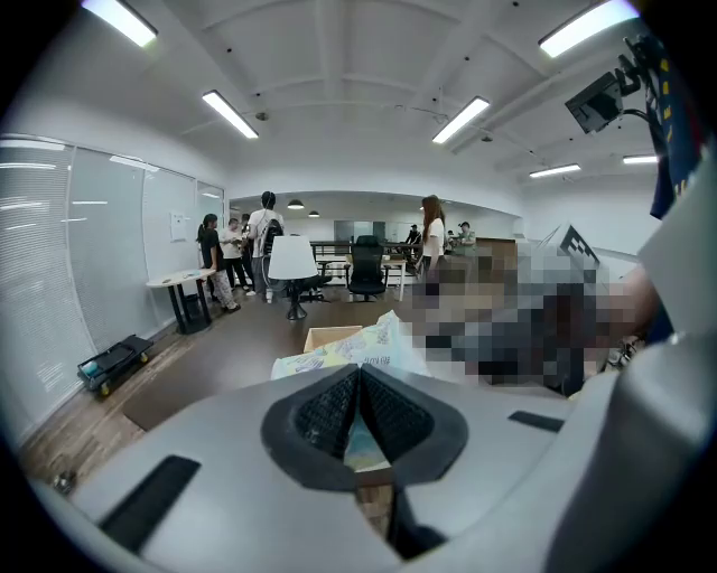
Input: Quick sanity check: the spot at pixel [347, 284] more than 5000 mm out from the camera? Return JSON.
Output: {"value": false}
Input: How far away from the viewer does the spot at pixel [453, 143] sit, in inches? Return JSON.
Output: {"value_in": 113.9}
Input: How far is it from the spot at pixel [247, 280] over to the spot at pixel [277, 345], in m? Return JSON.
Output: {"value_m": 3.987}
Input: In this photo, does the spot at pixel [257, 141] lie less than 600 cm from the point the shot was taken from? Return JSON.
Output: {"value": true}
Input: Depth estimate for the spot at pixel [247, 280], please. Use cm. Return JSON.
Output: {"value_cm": 368.6}
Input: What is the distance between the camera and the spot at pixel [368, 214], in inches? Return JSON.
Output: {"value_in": 217.3}
